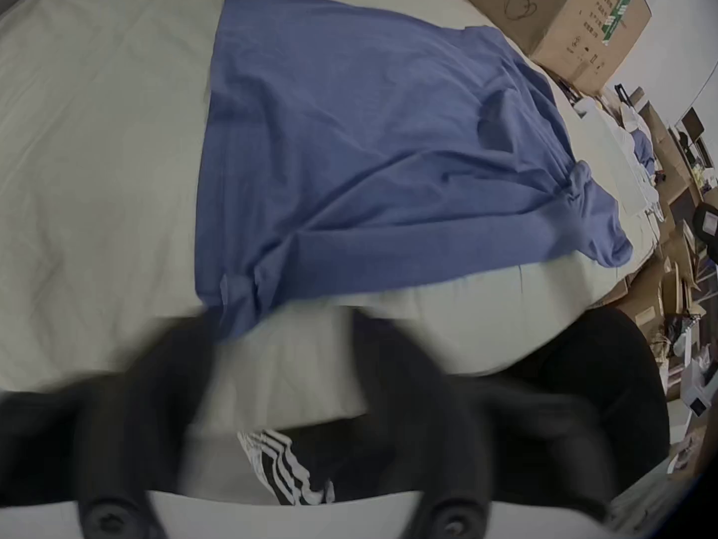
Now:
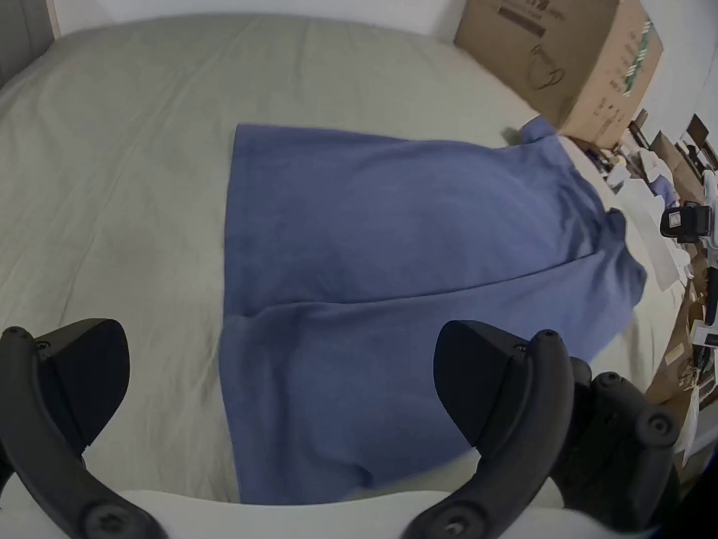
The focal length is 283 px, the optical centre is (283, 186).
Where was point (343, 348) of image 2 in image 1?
[292, 97]
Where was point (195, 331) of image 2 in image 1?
[187, 85]
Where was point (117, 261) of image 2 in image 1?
[136, 57]
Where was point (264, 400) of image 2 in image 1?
[230, 119]
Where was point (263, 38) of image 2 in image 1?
out of view
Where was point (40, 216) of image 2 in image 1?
[73, 47]
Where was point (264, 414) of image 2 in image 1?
[228, 127]
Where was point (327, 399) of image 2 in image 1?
[277, 121]
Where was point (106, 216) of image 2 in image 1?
[128, 39]
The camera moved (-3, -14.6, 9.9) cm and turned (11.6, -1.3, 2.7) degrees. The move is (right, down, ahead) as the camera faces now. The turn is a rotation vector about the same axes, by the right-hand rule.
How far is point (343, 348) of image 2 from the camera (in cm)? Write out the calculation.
Match in image 1: (292, 97)
Lens distortion: too large to triangulate
Depth ≈ 17.7 cm
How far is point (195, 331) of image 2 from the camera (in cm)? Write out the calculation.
Match in image 1: (187, 85)
Lens distortion: too large to triangulate
Depth ≈ 18.1 cm
